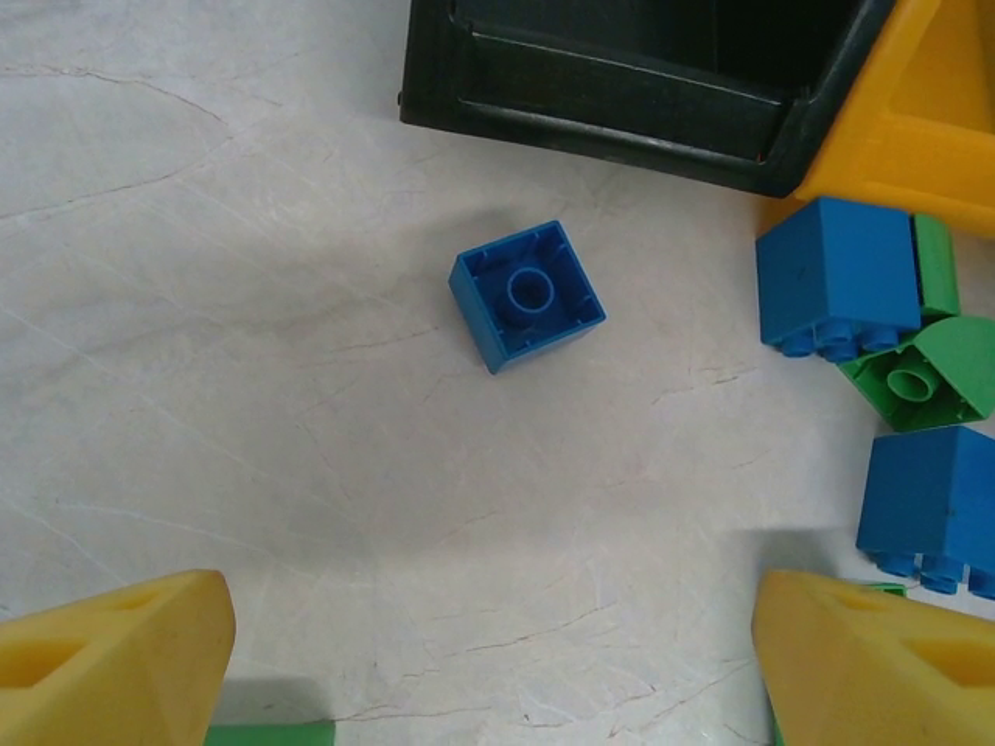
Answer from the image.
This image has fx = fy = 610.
Reading the photo row by row from the bottom, which of the green lego at (935, 381) or the blue brick at (927, 519) would you reach first? -> the blue brick
If this photo were rotated 360 degrees, which side would the green lego at (935, 381) be on, right or left? -> right
Which should a helper touch first if told to work through the objects from left to right in this photo, the blue lego at (526, 299) or the green lego at (935, 381)? -> the blue lego
To bring the blue brick at (927, 519) within the gripper's grasp, should the gripper travel toward the camera image's right side? -> yes
Which side edge of the image, left or right, would the blue brick at (927, 519) reach if pushed sideways along the longest route out? -> left
